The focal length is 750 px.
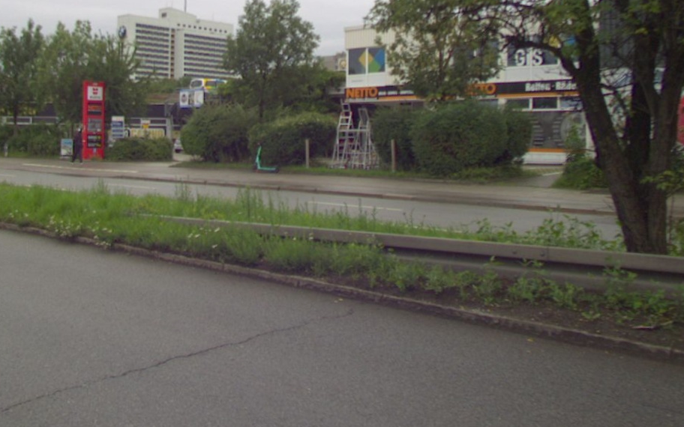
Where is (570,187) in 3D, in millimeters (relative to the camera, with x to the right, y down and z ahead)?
(6478, -800, 23289)

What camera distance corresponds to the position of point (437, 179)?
2623cm

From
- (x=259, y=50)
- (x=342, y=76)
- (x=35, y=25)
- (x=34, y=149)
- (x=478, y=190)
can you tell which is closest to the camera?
(x=478, y=190)

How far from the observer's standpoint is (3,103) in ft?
150

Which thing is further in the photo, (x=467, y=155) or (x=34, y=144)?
(x=34, y=144)

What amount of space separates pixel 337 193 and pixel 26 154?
30860mm

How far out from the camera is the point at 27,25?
4693 centimetres

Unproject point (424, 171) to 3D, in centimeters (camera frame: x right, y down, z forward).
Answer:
(277, -144, 2687)

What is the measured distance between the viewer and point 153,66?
144 ft

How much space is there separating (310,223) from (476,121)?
17.5 meters

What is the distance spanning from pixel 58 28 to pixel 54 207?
3771 centimetres

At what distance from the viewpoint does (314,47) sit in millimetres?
32972

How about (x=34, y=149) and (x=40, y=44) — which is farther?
(x=40, y=44)

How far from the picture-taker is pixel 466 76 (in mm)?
27622

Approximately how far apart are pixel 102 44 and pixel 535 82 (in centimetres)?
2386

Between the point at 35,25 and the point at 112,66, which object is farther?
the point at 35,25

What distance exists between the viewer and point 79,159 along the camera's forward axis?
4173cm

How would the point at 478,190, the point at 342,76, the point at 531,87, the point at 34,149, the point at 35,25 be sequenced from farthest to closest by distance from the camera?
the point at 342,76 → the point at 35,25 → the point at 34,149 → the point at 531,87 → the point at 478,190

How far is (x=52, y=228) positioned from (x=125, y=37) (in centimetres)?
3519

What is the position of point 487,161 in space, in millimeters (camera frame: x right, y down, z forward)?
(4689, -1730, 25813)

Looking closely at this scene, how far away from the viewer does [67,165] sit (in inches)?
1446

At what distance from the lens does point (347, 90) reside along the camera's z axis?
167 feet

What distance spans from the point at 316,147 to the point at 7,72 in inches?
1000
